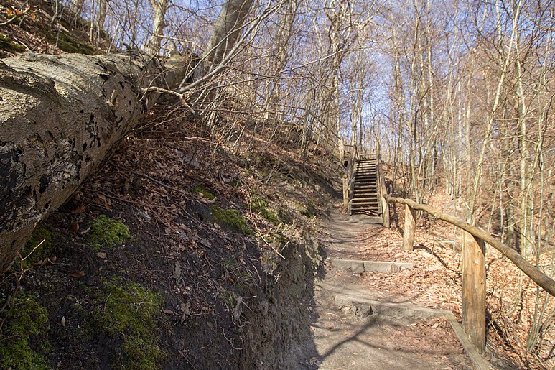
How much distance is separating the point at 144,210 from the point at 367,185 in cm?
1091

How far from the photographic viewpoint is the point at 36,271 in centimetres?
176

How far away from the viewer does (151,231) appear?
107 inches

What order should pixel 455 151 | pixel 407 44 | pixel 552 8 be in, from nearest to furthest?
pixel 552 8 < pixel 407 44 < pixel 455 151

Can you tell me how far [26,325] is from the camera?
148 cm

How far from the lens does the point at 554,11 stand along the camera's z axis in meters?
5.35

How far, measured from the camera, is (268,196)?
6134 millimetres

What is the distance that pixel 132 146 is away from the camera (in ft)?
11.5

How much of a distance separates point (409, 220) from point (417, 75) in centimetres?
533

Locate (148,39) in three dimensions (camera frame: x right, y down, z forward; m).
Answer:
(-2.88, -3.23, 7.07)

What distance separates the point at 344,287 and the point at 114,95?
4211 mm

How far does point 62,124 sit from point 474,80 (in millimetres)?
17469

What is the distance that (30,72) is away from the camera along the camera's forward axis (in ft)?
5.51

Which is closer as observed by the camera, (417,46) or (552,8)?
(552,8)

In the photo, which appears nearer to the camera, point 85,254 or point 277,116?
point 85,254

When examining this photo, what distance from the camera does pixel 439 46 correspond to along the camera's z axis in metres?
15.3

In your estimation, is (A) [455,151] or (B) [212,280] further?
(A) [455,151]

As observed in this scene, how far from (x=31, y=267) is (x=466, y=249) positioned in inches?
153

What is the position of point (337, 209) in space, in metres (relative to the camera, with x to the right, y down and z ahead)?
(2.32, 0.94, 12.19)

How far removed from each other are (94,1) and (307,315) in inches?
233

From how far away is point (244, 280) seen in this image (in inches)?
126

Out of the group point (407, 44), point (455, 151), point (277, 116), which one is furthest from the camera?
point (455, 151)

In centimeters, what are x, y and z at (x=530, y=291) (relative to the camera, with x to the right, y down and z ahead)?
(448, 188, 563)
